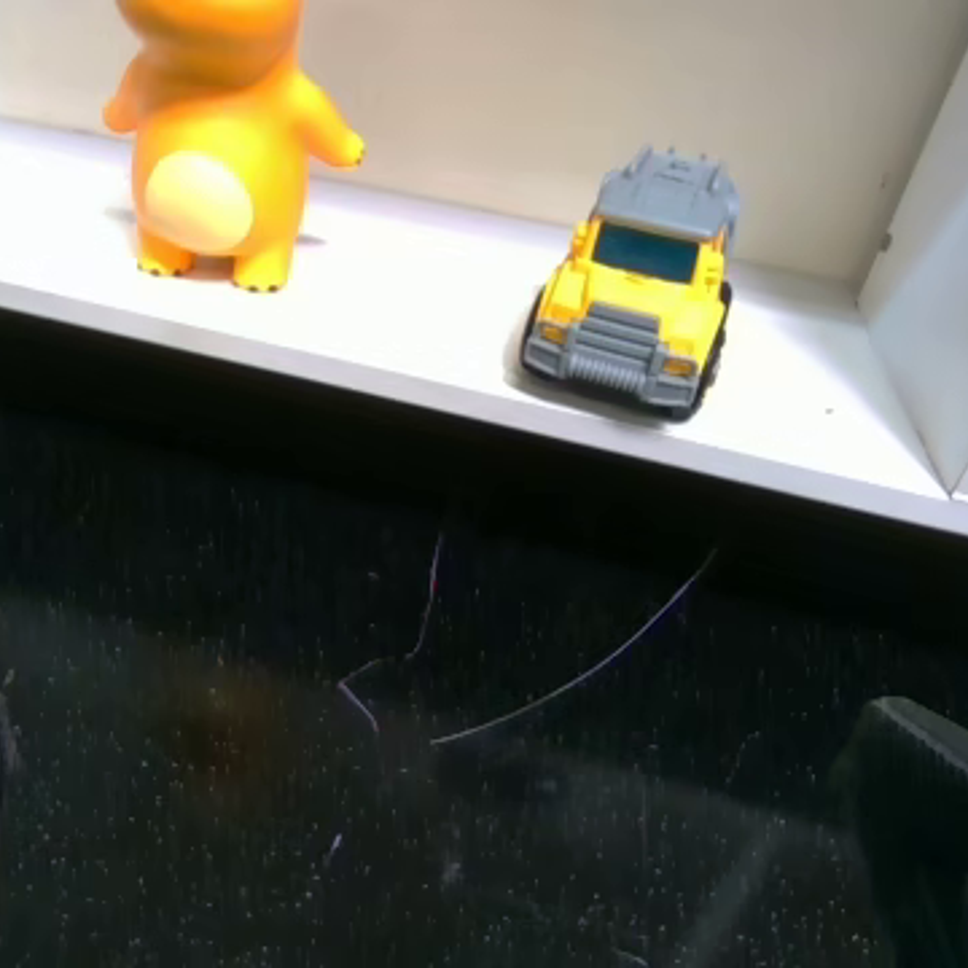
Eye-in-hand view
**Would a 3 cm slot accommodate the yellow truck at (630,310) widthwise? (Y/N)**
N.

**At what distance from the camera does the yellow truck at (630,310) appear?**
About 0.272 m.

